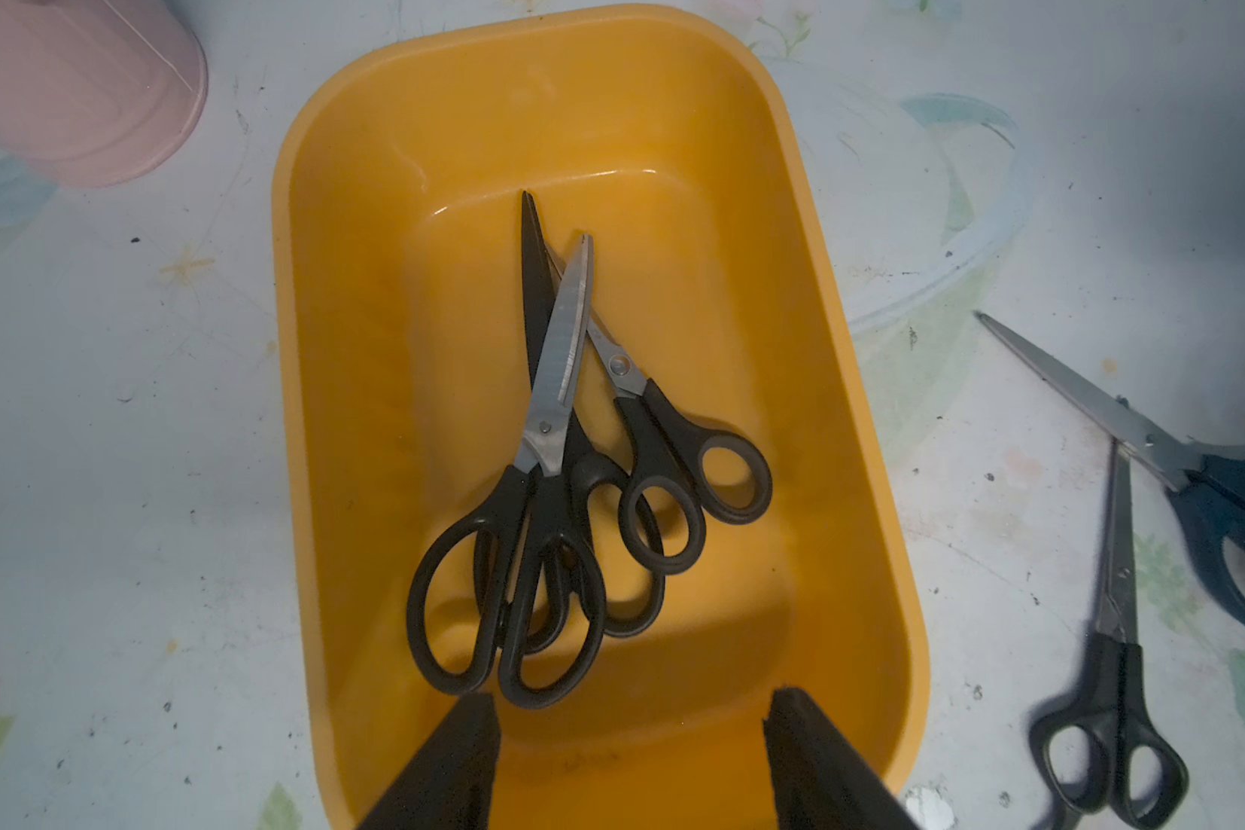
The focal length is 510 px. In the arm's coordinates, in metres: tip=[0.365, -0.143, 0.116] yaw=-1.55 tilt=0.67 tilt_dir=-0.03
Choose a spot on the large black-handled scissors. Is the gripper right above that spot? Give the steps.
Large black-handled scissors: at (1222, 508)
Going straight down, the gripper lands at: (624, 597)
Offset right in the picture ≈ 0.242 m
Offset up in the picture ≈ 0.031 m
Picture right, in the arm's axes = (cos(yaw), sin(yaw)) = (cos(-1.55), sin(-1.55)) = (0.021, -1.000)
Picture up, in the arm's axes = (-sin(yaw), cos(yaw)) = (1.000, 0.021)
Move = offset right × picture right + offset up × picture up = 0.242 × (0.021, -1.000) + 0.031 × (1.000, 0.021) = (0.036, -0.241) m
Goal = tip + move = (0.365, -0.143) + (0.036, -0.241) = (0.401, -0.384) m
Distance to move = √(0.036² + (-0.241)²) = 0.244 m
Lined up (within 0.02 m)? 0.244 ≥ 0.02, so no
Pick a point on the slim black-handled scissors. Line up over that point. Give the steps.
Slim black-handled scissors: at (1106, 709)
Going straight down, the gripper lands at: (624, 597)
Offset right in the picture ≈ 0.185 m
Offset up in the picture ≈ -0.039 m
Picture right, in the arm's axes = (cos(yaw), sin(yaw)) = (cos(-1.55), sin(-1.55)) = (0.021, -1.000)
Picture up, in the arm's axes = (-sin(yaw), cos(yaw)) = (1.000, 0.021)
Move = offset right × picture right + offset up × picture up = 0.185 × (0.021, -1.000) + (-0.039) × (1.000, 0.021) = (-0.035, -0.186) m
Goal = tip + move = (0.365, -0.143) + (-0.035, -0.186) = (0.330, -0.329) m
Distance to move = √((-0.035)² + (-0.186)²) = 0.189 m
Lined up to begin with (within 0.02 m)? 0.189 ≥ 0.02, so no
